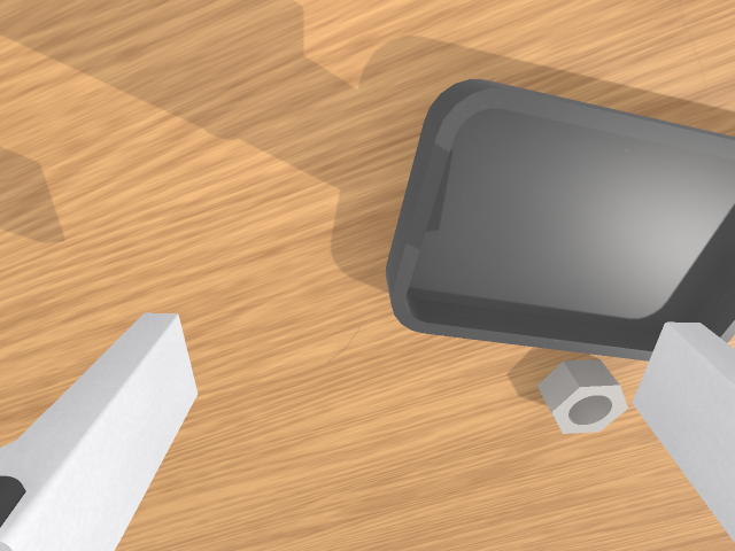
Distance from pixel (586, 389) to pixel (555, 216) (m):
0.07 m
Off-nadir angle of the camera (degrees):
32°
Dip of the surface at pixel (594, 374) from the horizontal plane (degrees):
90°
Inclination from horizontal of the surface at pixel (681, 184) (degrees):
0°
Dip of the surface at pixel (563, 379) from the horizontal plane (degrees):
90°
